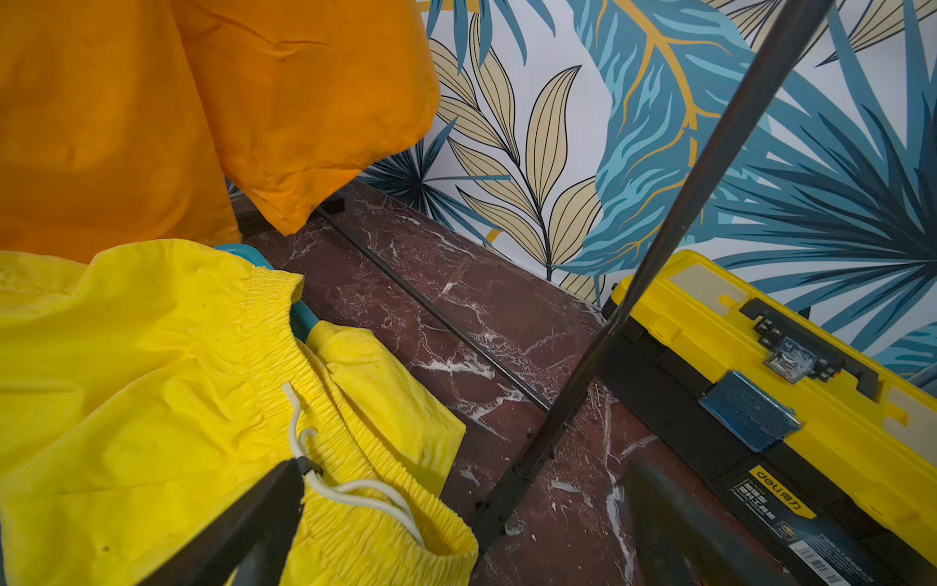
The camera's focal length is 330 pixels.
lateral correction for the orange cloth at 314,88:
left
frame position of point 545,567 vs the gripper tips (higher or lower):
lower
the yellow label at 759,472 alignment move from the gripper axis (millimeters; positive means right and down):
(324, 239)
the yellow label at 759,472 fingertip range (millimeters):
439
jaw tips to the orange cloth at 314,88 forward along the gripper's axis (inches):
13.0
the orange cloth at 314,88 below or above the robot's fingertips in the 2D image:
above
